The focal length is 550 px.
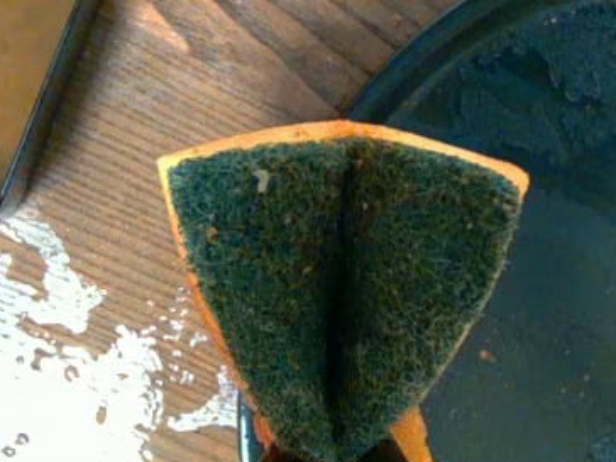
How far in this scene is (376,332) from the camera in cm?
7.6

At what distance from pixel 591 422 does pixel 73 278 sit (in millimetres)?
223

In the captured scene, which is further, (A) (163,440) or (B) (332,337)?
(A) (163,440)

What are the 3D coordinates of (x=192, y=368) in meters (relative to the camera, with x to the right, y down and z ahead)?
(-0.044, 0.052, 0.209)

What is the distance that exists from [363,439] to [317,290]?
0.070ft

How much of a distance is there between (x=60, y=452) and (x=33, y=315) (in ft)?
0.172

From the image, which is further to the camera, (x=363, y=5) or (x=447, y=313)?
(x=363, y=5)

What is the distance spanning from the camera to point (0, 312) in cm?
19.8

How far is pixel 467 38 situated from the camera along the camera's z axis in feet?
0.665

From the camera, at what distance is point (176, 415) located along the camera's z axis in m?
0.209

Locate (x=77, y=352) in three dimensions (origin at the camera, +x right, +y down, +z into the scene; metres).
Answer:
(-0.084, 0.045, 0.202)

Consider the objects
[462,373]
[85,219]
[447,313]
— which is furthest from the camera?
[462,373]

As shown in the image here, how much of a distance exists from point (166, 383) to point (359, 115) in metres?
0.122

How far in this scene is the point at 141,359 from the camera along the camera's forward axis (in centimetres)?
20.6

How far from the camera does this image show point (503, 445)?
9.00 inches

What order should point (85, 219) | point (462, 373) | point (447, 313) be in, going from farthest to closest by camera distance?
point (462, 373)
point (85, 219)
point (447, 313)

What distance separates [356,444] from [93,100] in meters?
0.165

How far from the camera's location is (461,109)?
212 millimetres

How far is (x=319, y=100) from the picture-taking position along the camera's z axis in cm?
20.9

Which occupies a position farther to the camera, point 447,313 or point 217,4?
point 217,4

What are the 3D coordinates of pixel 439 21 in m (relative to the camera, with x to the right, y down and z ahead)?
(0.046, -0.073, 0.192)

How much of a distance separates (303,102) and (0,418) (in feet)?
0.525

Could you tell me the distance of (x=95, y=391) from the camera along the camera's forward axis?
8.04 inches
